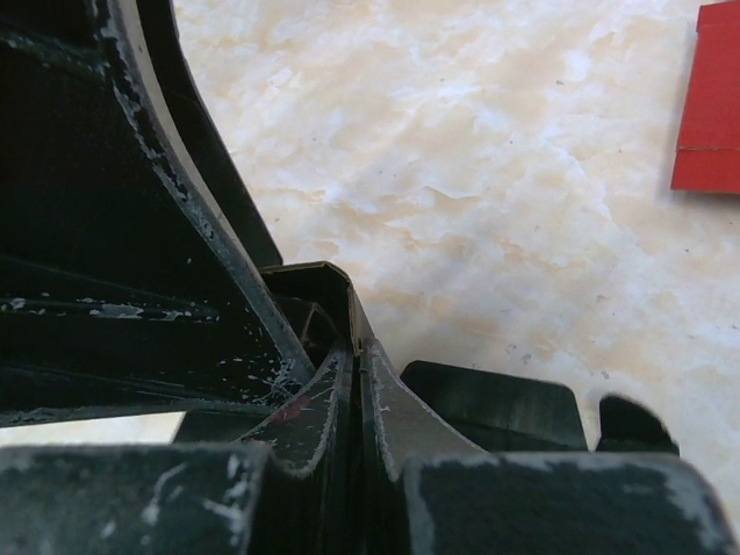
Prompt: For this image, determine the depth of pixel [461, 296]. In cm, please. No need to be exact.
Response: 21 cm

Prompt: Order pixel [537, 344] and pixel [19, 132] by distance to the camera: which is closest?
Response: Pixel [19, 132]

Prompt: Can you tell me which is farther away, pixel [195, 311] or pixel [351, 114]?
Response: Pixel [351, 114]

Prompt: distance pixel [543, 438] and pixel [461, 296]
In cm, please. No need to be exact.
Response: 7 cm

Prompt: How far off is pixel [451, 352] from whoever took this picture, in cm? No need to be exact.
Response: 20 cm

Prompt: Pixel [543, 438] — depth, in cm? No need to be exact.
Response: 18 cm

